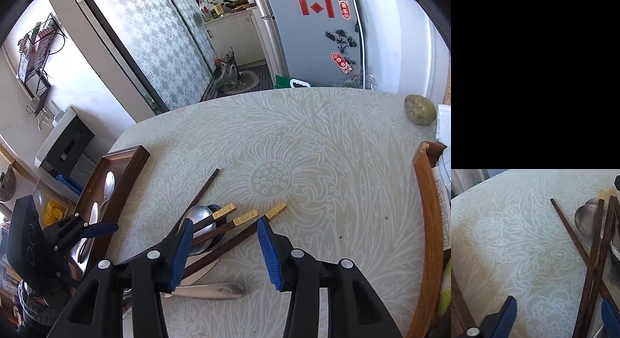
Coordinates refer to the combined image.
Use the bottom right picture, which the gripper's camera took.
closer to viewer the table at (x=517, y=228) vs the spot at pixel (x=568, y=337) = spot at pixel (x=568, y=337)
est. distance the spot at pixel (x=560, y=171) to the table at (x=517, y=228) (m) = 0.17
the spot at pixel (x=490, y=233) camera range (m) = 0.21
the spot at pixel (x=478, y=307) distance from viewpoint (m) = 0.15
the spot at pixel (x=511, y=337) distance from lens (m) = 0.13
distance camera to the spot at pixel (x=560, y=171) (m) = 0.29
viewer distance to the spot at pixel (x=460, y=307) (m) = 0.13
